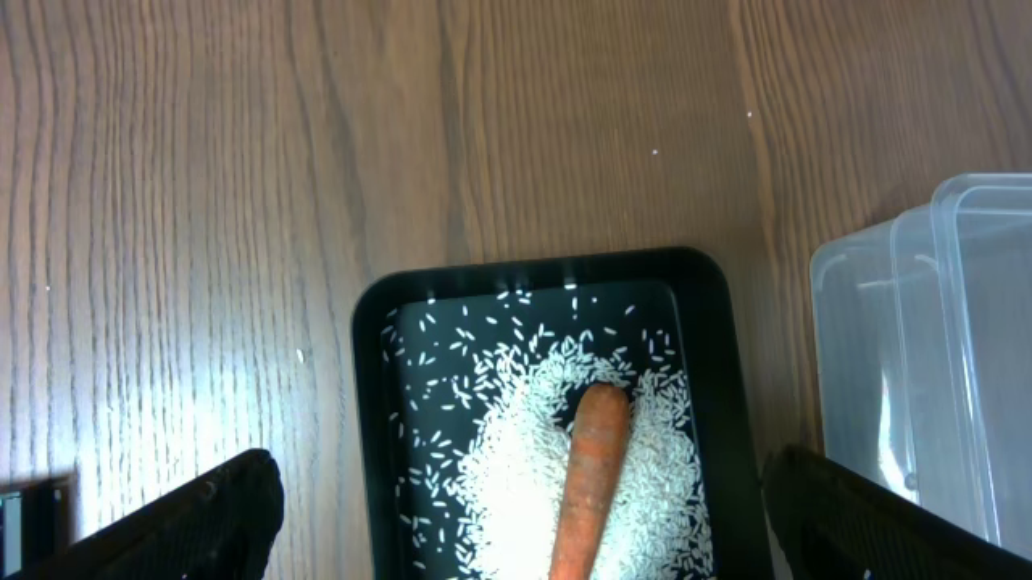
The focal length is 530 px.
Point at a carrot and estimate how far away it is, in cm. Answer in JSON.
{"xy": [603, 410], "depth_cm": 26.5}
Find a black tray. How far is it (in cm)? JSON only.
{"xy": [671, 279], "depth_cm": 29.8}
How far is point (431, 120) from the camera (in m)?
0.296
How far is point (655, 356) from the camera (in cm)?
29.8
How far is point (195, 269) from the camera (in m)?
0.264
